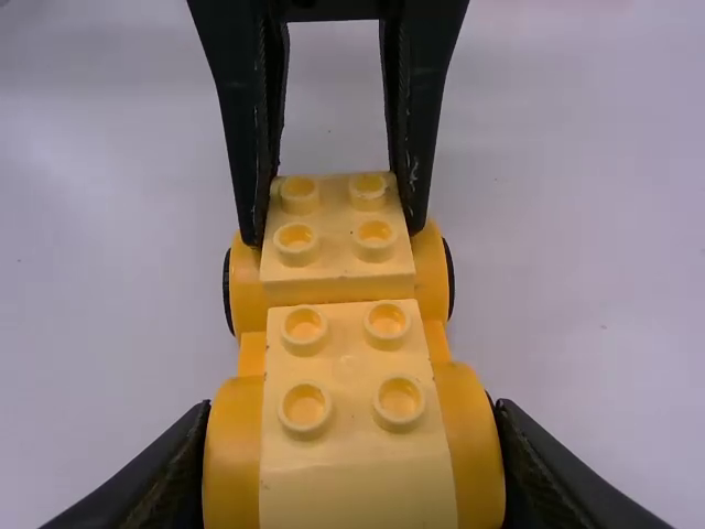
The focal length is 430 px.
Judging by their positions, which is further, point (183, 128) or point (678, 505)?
point (183, 128)

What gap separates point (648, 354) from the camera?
12.4 cm

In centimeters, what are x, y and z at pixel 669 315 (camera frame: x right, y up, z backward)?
(9.7, -1.4, -13.2)

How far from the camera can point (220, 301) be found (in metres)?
0.139

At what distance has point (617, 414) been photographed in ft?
0.369

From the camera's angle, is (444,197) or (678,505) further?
(444,197)

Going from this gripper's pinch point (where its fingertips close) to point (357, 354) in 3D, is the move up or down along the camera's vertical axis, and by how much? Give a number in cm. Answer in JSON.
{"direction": "up", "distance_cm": 1.7}

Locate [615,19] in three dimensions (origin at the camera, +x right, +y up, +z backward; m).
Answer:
(0.176, 0.168, -0.287)

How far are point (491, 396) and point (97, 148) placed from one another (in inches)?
7.77

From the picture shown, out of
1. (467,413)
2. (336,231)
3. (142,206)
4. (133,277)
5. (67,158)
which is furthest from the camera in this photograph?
(67,158)

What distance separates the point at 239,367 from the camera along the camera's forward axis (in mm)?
97

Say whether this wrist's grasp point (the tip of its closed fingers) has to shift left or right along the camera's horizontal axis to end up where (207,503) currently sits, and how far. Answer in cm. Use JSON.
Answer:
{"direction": "left", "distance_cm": 2.2}

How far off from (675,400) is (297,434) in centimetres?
10.4

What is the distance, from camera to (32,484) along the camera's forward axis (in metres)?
0.104

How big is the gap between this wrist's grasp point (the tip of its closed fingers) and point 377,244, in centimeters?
4.1

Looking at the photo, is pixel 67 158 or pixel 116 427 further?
pixel 67 158

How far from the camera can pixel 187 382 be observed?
4.75 inches

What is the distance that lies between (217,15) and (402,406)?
0.084m

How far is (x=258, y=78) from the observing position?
8.9 centimetres

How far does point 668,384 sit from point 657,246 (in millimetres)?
56

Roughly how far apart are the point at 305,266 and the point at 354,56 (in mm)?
202

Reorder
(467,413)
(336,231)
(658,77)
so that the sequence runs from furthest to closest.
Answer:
(658,77) → (336,231) → (467,413)

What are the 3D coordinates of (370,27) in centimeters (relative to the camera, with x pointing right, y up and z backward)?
(1.1, 16.0, -28.3)

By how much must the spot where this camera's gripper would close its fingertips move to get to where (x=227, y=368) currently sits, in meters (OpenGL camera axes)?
(-0.037, 0.007, -0.028)

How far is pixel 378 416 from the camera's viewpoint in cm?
7.7

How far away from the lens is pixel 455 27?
8.9cm

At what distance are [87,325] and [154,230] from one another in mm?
43
